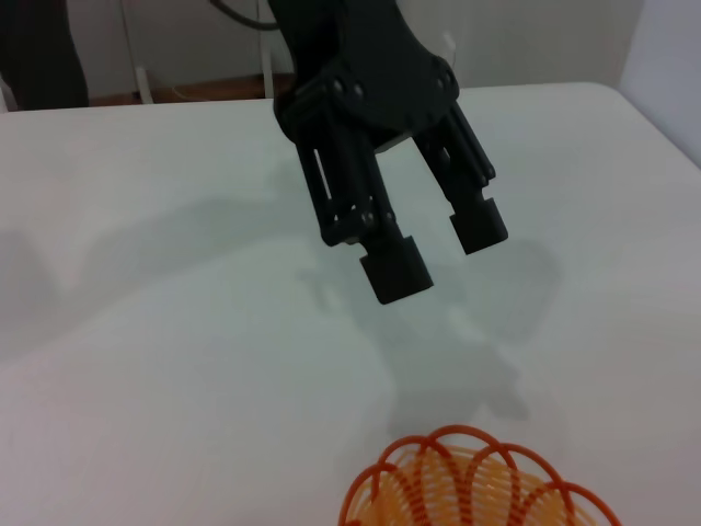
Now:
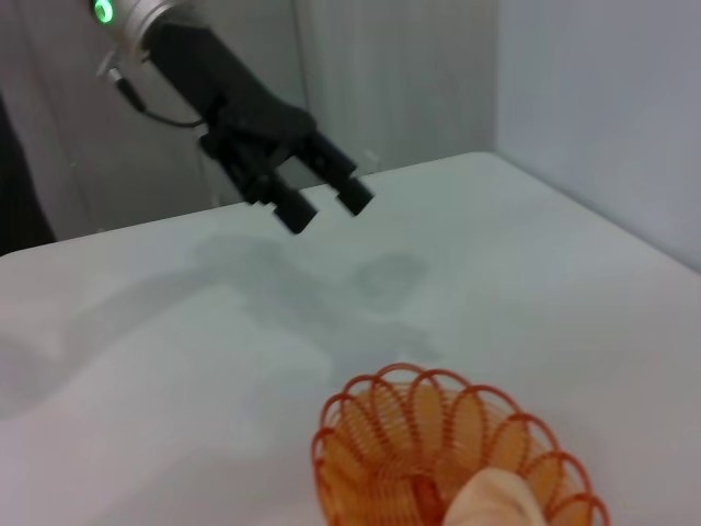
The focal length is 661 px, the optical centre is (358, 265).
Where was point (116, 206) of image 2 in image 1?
[160, 44]
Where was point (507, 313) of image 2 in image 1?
[601, 327]
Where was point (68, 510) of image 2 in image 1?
[3, 503]
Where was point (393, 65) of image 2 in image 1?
out of view
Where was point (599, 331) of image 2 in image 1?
out of view
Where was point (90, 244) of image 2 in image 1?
[103, 117]
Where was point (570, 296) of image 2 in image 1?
[685, 318]
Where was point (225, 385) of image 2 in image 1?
[230, 356]
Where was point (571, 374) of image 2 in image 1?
[674, 439]
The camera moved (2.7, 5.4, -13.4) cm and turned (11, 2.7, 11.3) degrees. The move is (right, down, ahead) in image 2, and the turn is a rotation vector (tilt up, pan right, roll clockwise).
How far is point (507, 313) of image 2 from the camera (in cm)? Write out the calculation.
Same point in image 1: (601, 327)
Lens distortion: small
Corrected for the turn = (601, 327) rotated by (-11, -2.7, -11.3) degrees = (593, 409)
Shift in y = 409 - 313 = 96 px
Pixels from centre = 409 - 265 = 144 px
Depth = (focal length × move down - pixels from centre × move ahead) / shift = (661 × 5.4 - 144 × (-13.4)) / 96 = (3569.4 - (-1929.6)) / 96 = 5499 / 96 = 57.3 cm
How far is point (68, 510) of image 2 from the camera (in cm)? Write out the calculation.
Same point in image 1: (3, 503)
Lens distortion: small
Corrected for the turn = (3, 503) rotated by (-11, -2.7, -11.3) degrees = (-5, 748)
Shift in y = 748 - 510 = 238 px
Pixels from centre = 748 - 265 = 483 px
Depth = (focal length × move down - pixels from centre × move ahead) / shift = (661 × 5.4 - 483 × (-13.4)) / 238 = (3569.4 - (-6472.2)) / 238 = 10041.6 / 238 = 42.2 cm
